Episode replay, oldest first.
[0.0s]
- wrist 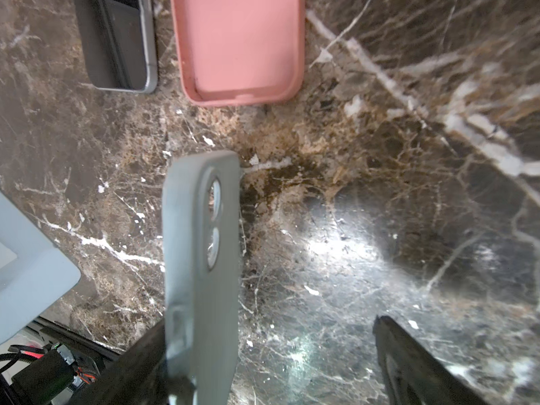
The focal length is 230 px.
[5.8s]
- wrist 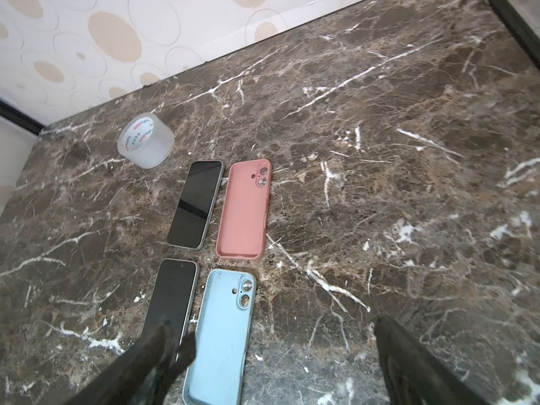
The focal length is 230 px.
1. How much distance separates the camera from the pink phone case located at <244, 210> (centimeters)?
35.3 cm
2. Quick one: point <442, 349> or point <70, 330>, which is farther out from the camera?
point <70, 330>
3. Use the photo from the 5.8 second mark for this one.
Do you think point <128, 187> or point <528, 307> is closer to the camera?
point <528, 307>
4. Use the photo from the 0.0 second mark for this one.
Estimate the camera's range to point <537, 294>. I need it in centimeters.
9.4 cm
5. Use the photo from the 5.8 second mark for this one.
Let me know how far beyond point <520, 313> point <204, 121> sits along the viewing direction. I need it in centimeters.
26.0 cm
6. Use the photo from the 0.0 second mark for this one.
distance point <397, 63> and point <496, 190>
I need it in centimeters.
6.4 cm
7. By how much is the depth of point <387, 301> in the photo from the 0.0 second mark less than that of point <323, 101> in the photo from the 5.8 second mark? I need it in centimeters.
25.8 cm
